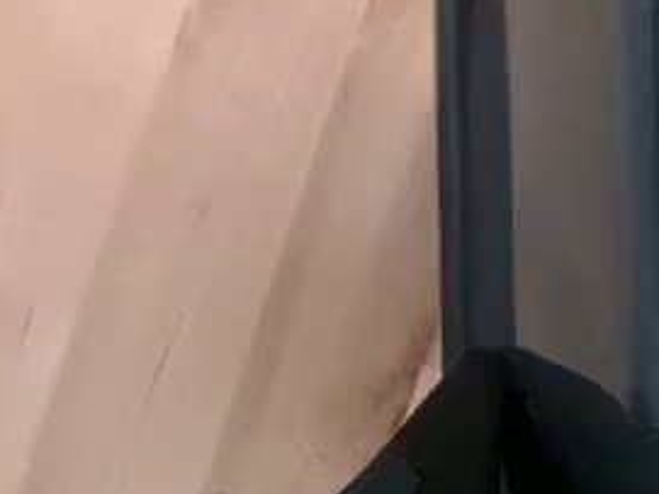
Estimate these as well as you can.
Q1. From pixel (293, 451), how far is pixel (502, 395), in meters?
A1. I'd say 0.127 meters.

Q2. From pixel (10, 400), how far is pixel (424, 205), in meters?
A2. I'd say 0.117 meters.

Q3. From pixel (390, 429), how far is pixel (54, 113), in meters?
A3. I'd say 0.120 meters.

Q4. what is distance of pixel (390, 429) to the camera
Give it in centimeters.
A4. Around 20.6 centimeters.

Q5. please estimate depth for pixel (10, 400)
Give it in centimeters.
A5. That's 21.4 centimeters.

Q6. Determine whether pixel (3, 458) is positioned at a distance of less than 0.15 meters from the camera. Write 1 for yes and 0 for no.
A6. 0

